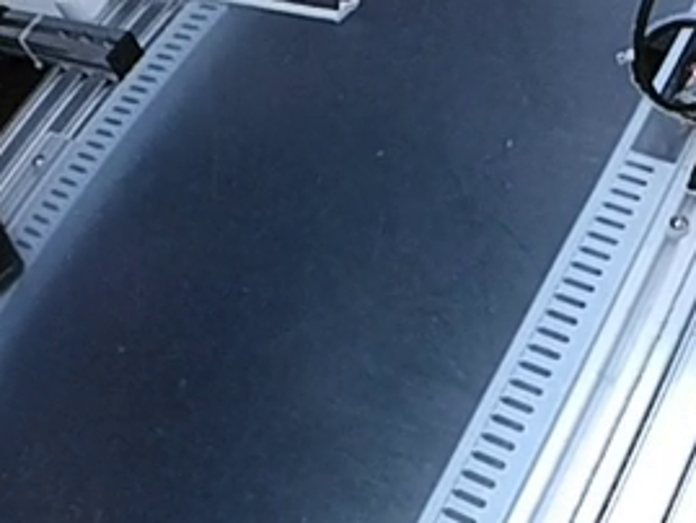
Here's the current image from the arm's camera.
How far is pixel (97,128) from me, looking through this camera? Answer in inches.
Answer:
25.3 in.
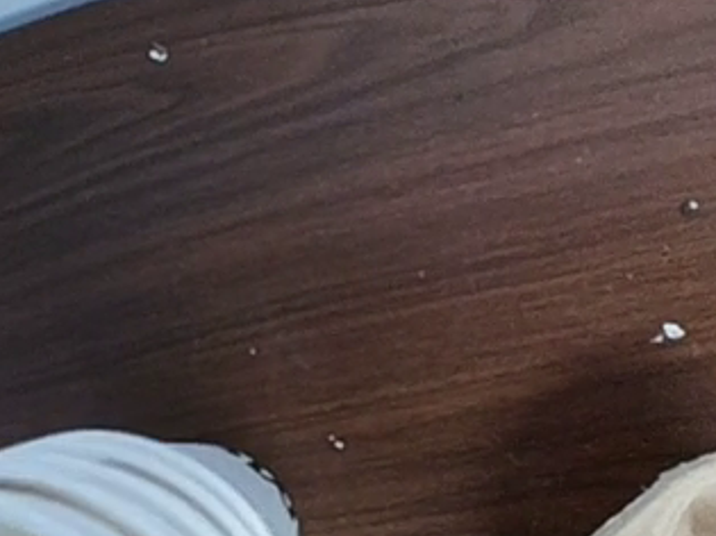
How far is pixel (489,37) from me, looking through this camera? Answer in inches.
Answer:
11.0 in.
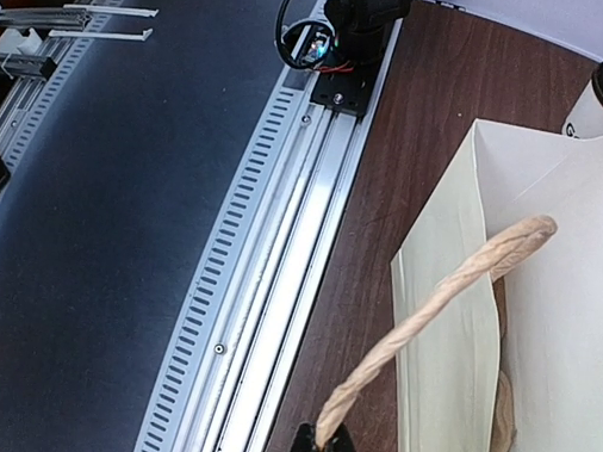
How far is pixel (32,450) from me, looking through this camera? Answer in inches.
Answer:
14.2 in.
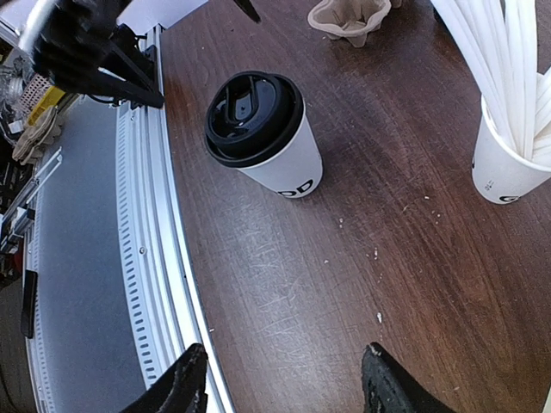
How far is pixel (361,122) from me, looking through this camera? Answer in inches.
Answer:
12.5 in.
